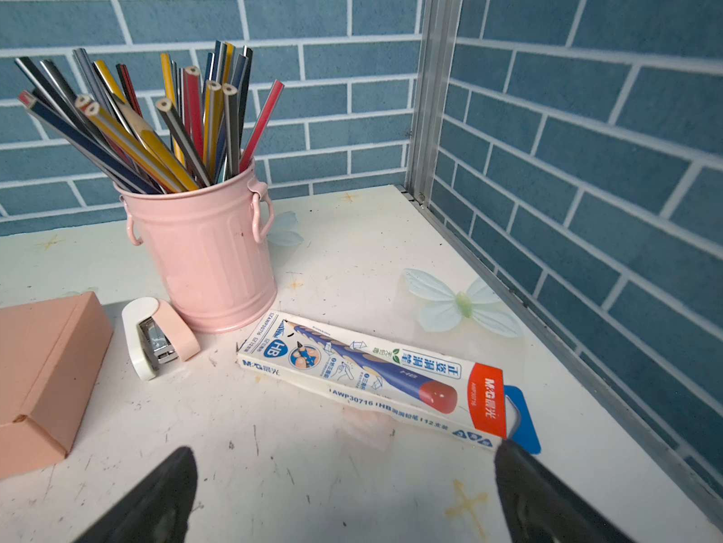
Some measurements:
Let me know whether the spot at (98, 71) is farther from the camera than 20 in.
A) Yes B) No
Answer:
B)
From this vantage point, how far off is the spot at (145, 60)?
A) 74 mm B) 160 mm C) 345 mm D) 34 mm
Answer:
C)
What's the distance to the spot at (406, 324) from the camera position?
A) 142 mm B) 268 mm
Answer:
B)
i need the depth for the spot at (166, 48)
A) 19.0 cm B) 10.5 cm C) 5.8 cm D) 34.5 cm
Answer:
D)
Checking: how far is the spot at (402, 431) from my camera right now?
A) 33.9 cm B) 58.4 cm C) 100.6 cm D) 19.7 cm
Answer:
D)
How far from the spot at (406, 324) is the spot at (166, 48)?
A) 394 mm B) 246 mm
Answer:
A)
